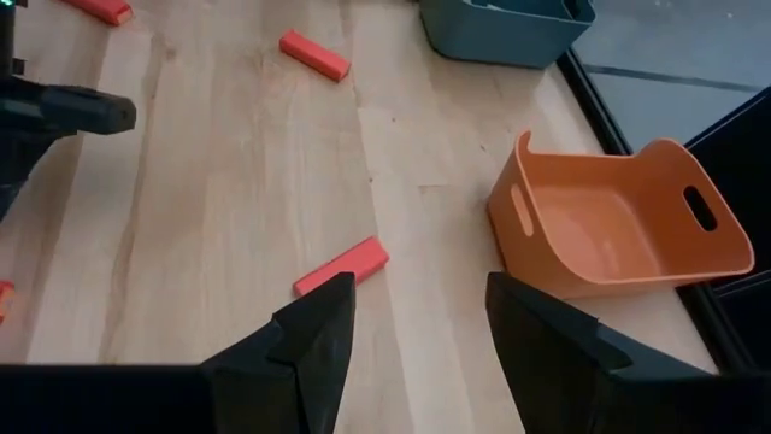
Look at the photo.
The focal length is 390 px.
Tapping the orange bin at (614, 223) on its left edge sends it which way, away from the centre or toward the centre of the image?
Away from the centre.

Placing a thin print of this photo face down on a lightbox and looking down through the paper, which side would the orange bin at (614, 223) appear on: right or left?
Left.

